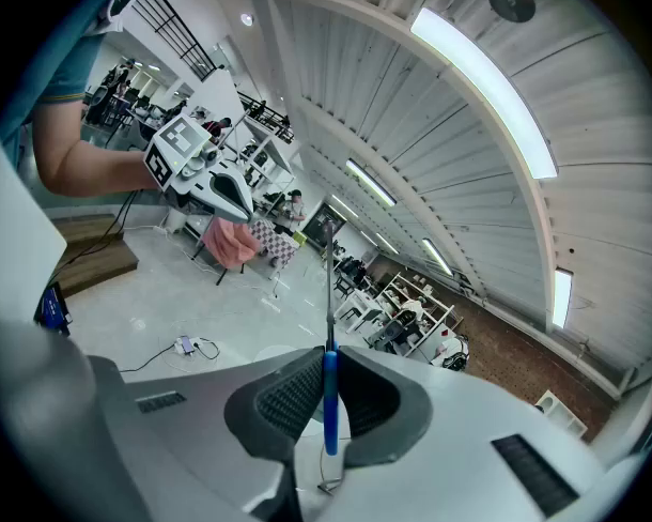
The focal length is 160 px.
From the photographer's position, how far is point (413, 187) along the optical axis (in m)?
3.846

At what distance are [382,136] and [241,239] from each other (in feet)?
12.579

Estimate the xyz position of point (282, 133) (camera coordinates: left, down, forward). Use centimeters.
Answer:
(292.0, -860.9, 916.8)

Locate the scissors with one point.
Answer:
(330, 408)

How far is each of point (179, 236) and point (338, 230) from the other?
21.767 feet

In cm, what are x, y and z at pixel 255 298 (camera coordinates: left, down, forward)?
(149.4, 80.2, 324.5)

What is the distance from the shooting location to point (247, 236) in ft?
10.815

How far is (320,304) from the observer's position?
17.366 feet

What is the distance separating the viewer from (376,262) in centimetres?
886.8

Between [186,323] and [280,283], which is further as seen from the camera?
[280,283]

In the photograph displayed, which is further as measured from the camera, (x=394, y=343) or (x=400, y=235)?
(x=400, y=235)

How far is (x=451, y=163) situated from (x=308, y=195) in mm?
6773

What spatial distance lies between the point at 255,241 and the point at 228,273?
3.080 ft

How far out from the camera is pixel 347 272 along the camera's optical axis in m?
8.022

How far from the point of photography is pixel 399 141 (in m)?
2.772

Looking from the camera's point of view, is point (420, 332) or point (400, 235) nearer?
point (420, 332)

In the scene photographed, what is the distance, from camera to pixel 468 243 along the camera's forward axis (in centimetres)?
366.1

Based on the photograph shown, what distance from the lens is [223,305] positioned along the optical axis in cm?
244.8
